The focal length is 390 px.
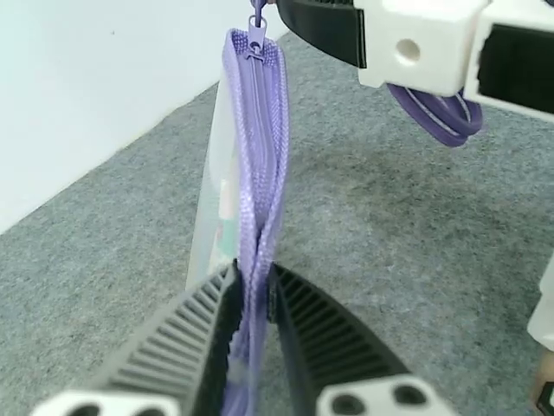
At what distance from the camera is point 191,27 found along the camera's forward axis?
56.0cm

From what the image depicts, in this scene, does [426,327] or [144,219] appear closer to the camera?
[426,327]

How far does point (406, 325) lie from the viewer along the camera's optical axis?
26.7cm

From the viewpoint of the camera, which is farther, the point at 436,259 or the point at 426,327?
the point at 436,259

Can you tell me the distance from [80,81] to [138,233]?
0.216 m

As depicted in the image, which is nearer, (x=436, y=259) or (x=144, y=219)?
(x=436, y=259)

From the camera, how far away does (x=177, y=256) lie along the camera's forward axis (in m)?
0.363

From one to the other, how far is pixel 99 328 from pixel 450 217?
0.304 metres

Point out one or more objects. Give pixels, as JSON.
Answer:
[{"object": "zipper", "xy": [255, 156]}]

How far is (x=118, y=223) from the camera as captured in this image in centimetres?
41.8

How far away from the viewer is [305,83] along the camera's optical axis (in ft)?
1.775

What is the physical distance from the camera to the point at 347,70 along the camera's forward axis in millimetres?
539

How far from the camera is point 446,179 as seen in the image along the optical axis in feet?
1.160

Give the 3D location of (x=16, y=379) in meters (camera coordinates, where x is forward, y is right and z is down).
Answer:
(0.307, -0.205, 0.134)

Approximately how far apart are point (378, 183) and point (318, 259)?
10.2 centimetres

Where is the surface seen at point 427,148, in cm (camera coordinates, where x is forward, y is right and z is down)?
(38.8, 15.1, -5.9)

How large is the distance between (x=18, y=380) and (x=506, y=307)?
365 mm

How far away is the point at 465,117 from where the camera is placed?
0.168 meters
